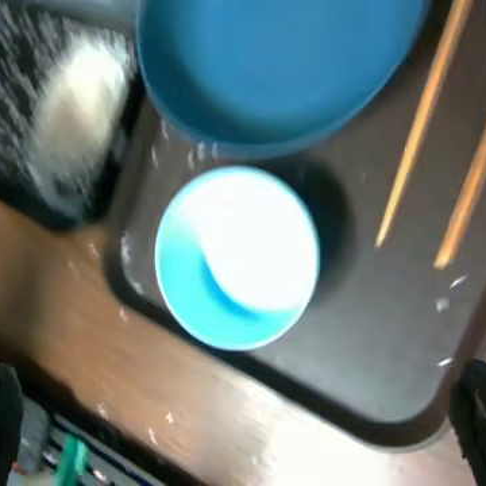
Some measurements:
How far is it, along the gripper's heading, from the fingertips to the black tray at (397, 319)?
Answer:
about 17.3cm
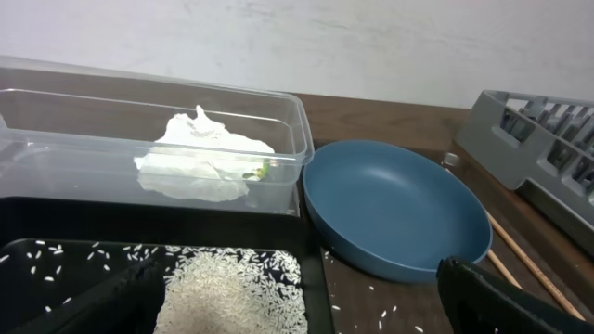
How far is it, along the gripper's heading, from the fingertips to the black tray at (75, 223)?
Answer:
about 13.4cm
